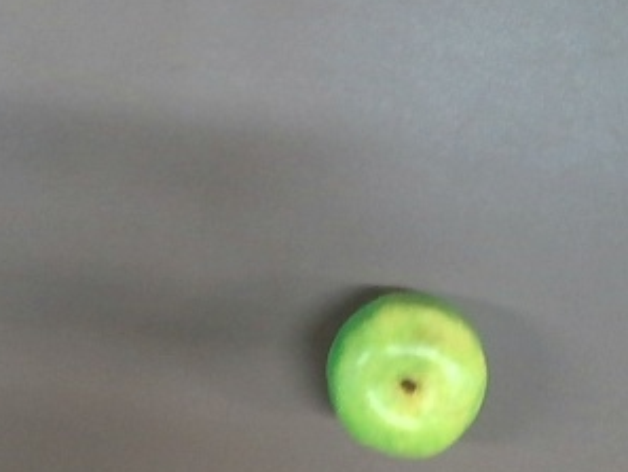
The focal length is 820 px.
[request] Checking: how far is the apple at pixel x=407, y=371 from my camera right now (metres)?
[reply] It's about 0.387 metres away.
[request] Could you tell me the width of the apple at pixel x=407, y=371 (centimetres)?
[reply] About 7.5 centimetres.
